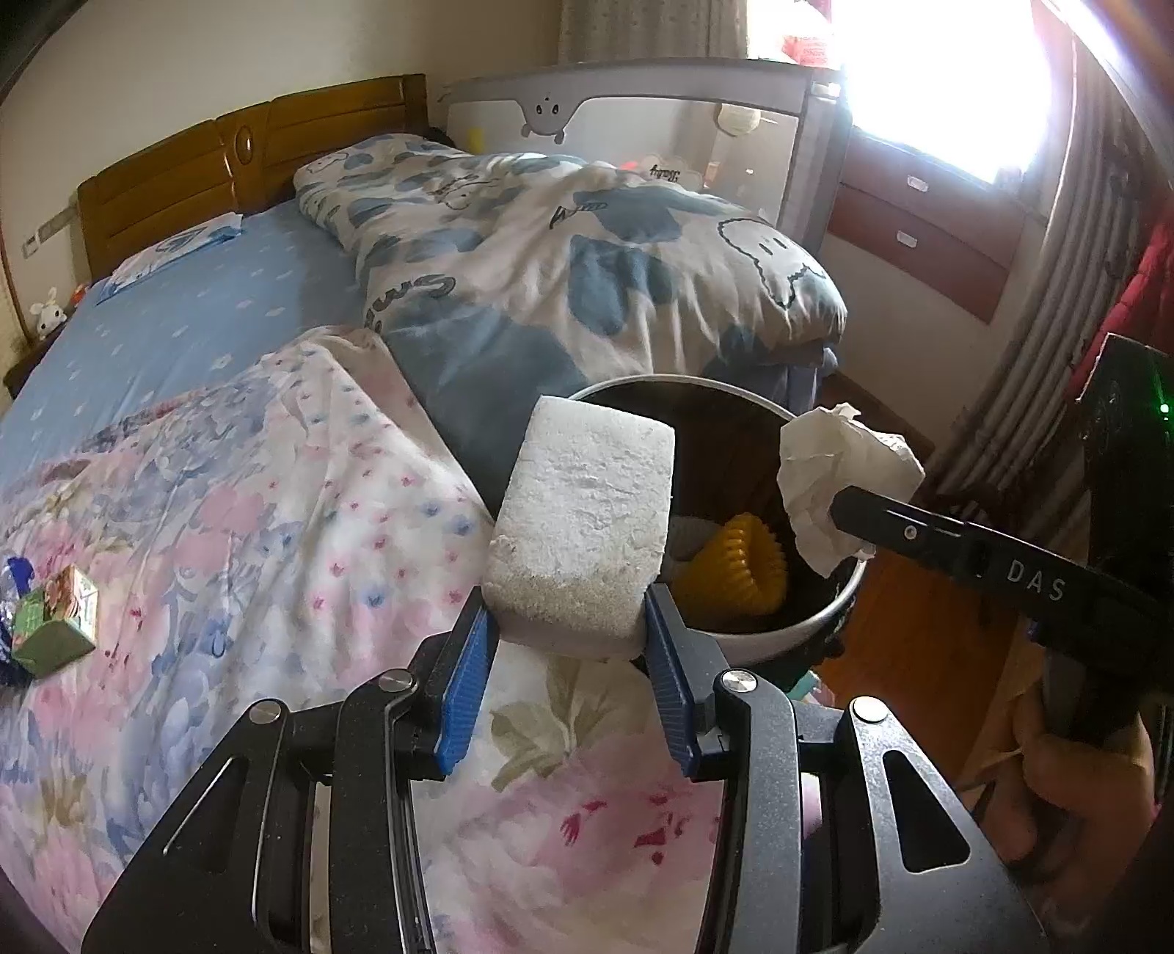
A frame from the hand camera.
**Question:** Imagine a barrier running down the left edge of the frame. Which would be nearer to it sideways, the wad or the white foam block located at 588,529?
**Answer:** the white foam block

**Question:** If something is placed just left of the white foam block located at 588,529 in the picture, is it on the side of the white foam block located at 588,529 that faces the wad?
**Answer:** no

